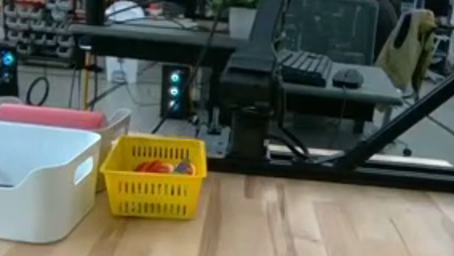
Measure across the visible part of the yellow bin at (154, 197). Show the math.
True span ≈ 10.9 cm
Opposite edges: (101, 173), (203, 180)
Span in pixels = √((203 − 101)² + (180 − 173)²) = 102 px
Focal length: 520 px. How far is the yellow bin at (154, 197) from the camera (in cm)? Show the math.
Distance from the camera = focal length × true span ÷ span in pixels = 520 × 10.9 ÷ 102 = 55.6 cm
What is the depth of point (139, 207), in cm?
57.4
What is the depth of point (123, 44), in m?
1.196
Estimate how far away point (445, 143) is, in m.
3.036
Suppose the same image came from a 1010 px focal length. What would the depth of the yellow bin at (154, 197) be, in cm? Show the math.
Distance from the camera = focal length × true span ÷ span in pixels = 1010 × 10.9 ÷ 102 = 107.9 cm
